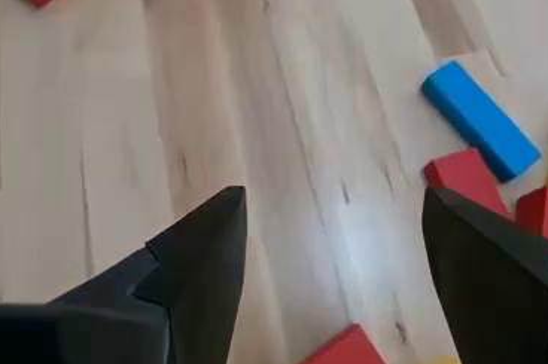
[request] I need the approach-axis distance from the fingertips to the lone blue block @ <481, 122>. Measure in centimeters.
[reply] 16 cm
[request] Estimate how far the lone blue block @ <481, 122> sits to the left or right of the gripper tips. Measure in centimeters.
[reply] 10 cm right
